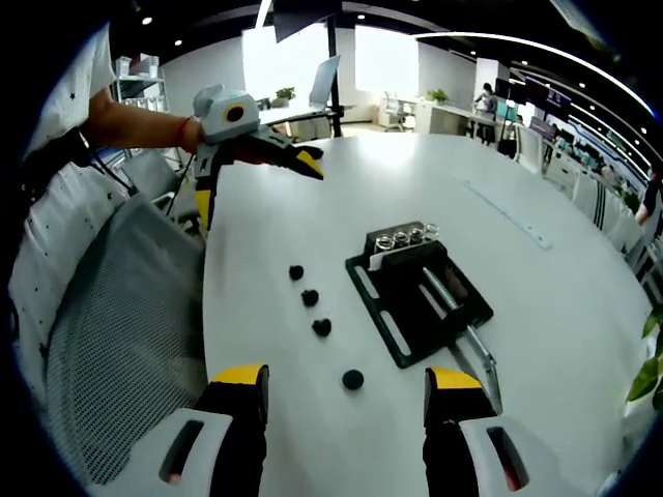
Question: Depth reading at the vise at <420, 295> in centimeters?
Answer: Around 23 cm.

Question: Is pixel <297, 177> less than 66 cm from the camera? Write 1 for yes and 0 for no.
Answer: 1

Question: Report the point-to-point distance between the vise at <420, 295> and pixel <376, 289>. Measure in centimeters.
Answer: Around 5 cm.

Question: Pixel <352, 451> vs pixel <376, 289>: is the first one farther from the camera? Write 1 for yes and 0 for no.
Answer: 0

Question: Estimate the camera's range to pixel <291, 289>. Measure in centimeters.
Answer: Around 26 cm.

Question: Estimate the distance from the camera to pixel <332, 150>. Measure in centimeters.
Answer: Around 61 cm.

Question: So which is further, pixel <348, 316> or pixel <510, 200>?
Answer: Pixel <510, 200>.

